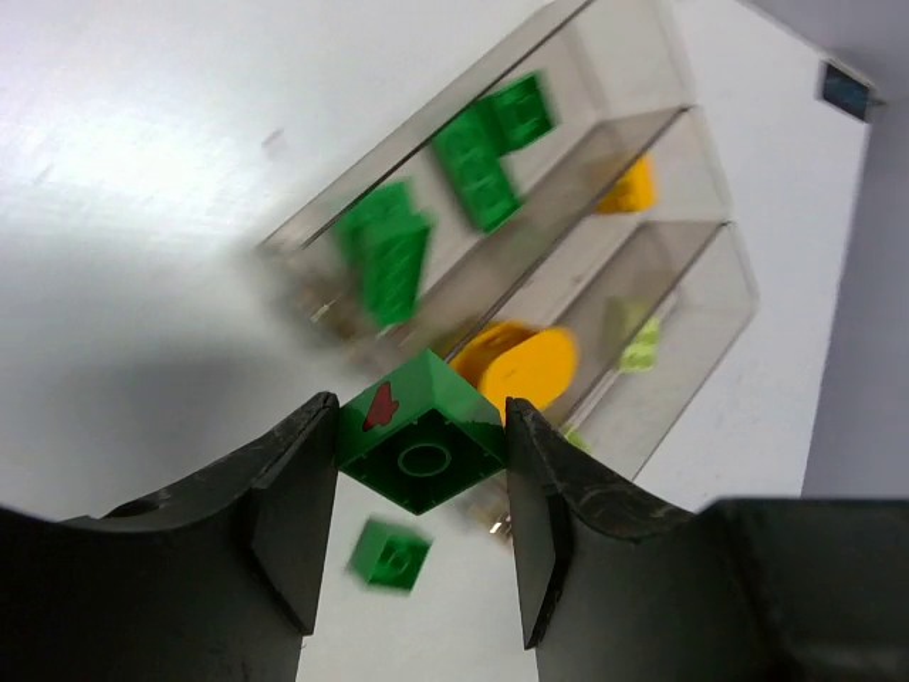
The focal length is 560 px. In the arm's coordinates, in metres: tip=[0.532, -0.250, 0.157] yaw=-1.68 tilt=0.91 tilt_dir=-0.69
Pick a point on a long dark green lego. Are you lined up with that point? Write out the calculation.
Long dark green lego: at (421, 439)
Going straight down, the gripper lands at: (423, 409)
Error right in the picture ≈ -0.010 m
Error up in the picture ≈ -0.003 m
Picture right, in the arm's axes = (cos(yaw), sin(yaw)) = (cos(-1.68), sin(-1.68)) = (-0.109, -0.994)
Picture up, in the arm's axes = (-sin(yaw), cos(yaw)) = (0.994, -0.109)
Move = error right × picture right + error up × picture up = -0.010 × (-0.109, -0.994) + (-0.003) × (0.994, -0.109) = (-0.002, 0.010) m
Target = tip + move = (0.532, -0.250) + (-0.002, 0.010) = (0.530, -0.240) m
Distance to move = √((-0.002)² + 0.010²) = 0.010 m
Lined up (within 0.02 m)? 0.010 < 0.02, so yes
